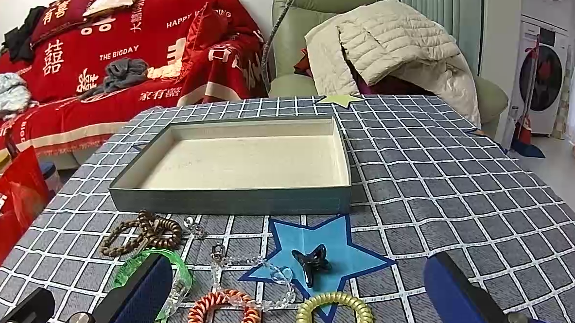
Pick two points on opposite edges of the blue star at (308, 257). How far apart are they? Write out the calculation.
Real size: about 10.3 cm
Opposite edges: (268, 259), (378, 254)
Size in the image = sqrt((378 - 268)^2 + (259 - 254)^2) = 110 px
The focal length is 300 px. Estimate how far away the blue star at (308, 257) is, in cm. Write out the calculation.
Distance = focal length * real size / size in the image = 300 * 10.3 / 110 = 28.1 cm
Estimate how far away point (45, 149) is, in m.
1.199
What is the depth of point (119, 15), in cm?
150.8
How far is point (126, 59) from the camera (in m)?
1.424
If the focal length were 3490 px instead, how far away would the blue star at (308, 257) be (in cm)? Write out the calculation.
Distance = focal length * real size / size in the image = 3490 * 10.3 / 110 = 326.8 cm
